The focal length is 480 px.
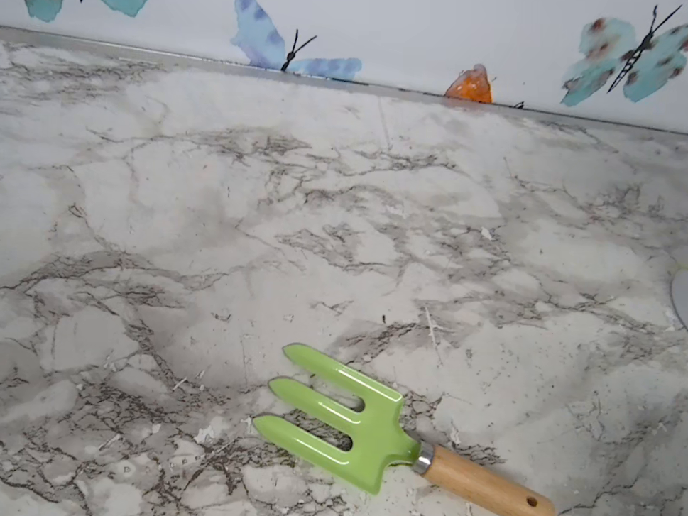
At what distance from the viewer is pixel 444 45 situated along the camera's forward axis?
1.687 ft

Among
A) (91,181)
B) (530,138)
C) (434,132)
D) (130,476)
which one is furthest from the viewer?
(530,138)

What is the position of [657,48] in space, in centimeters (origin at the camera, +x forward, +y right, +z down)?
(57.8, 30.0, -18.9)

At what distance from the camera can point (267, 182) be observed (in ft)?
1.292

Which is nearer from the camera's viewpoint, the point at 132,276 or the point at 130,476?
the point at 130,476

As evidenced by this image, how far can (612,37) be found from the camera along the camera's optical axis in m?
0.554

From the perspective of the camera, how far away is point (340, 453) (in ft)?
0.974

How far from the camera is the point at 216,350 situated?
1.004 ft

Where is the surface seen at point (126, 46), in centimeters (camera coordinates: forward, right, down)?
(42.8, -20.0, -17.9)

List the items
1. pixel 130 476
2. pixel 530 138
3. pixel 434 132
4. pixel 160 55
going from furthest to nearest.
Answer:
pixel 530 138
pixel 434 132
pixel 160 55
pixel 130 476

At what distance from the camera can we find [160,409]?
27.3cm

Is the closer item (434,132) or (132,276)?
(132,276)

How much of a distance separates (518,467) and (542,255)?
186 millimetres

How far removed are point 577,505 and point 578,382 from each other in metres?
0.090

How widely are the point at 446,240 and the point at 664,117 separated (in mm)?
385

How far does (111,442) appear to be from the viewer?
9.94 inches

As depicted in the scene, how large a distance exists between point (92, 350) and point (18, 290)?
6.2cm

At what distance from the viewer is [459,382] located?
0.366 metres

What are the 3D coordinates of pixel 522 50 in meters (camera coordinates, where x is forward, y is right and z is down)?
(0.541, 0.165, -0.185)

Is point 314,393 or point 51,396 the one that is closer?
point 51,396

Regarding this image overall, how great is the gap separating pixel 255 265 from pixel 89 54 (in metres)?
0.229

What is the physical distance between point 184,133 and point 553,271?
0.334m

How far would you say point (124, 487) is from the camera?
0.243 metres
